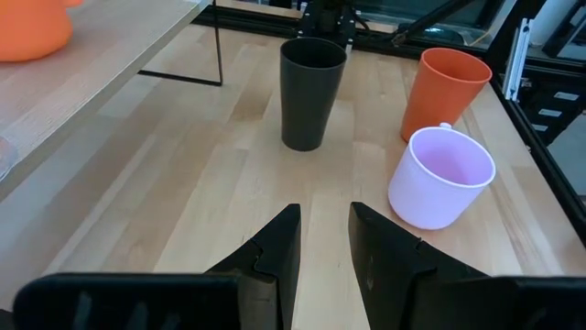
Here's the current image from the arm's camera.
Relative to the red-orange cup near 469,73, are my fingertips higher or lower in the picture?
Lower.
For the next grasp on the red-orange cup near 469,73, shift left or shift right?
Right.
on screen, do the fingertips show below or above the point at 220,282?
Above.
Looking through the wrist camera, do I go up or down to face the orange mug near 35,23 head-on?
Up.
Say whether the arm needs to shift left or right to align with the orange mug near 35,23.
Left.
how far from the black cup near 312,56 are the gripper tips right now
Roughly 30.8cm.
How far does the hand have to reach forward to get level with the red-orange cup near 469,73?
Roughly 31.0cm.
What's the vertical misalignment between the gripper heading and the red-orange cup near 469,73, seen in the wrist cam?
Up 4.0cm.
